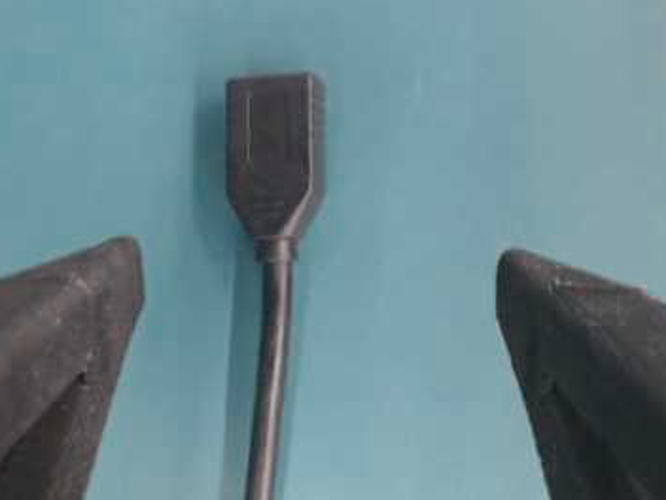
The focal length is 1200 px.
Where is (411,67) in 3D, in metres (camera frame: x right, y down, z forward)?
(0.016, -0.038, 0.249)

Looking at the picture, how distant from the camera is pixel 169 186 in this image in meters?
0.248

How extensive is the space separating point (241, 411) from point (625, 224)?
8.7 centimetres

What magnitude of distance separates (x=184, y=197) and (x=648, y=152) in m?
0.096

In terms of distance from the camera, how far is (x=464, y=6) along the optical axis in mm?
250

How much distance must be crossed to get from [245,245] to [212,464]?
1.77 inches

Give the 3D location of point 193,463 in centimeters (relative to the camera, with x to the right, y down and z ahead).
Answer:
(-2.8, 4.3, 24.5)

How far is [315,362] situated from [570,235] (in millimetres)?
58

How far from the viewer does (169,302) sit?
0.811 feet

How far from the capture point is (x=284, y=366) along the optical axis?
0.242m

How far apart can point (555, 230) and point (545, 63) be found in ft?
0.113

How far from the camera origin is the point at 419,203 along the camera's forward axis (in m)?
0.248

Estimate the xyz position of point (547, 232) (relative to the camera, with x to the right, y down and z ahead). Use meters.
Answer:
(0.044, -0.004, 0.248)

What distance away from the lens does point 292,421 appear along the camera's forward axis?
246 millimetres

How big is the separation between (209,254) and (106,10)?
0.056 meters

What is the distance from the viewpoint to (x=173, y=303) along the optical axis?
0.811 feet

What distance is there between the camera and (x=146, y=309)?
24.7 centimetres

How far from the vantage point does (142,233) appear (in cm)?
24.8
